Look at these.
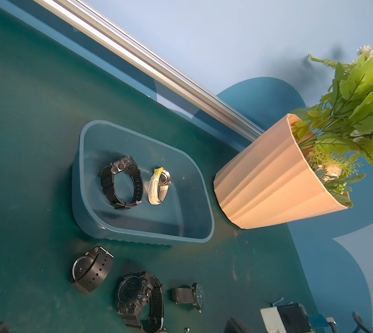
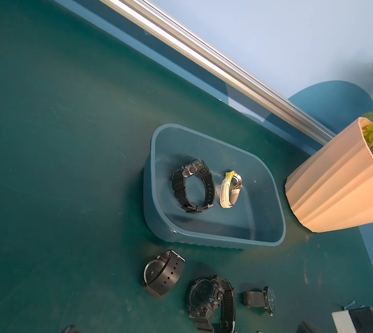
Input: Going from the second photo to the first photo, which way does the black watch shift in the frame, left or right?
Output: left
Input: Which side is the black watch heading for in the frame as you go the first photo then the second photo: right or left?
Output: right
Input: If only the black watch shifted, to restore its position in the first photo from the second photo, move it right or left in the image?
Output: left
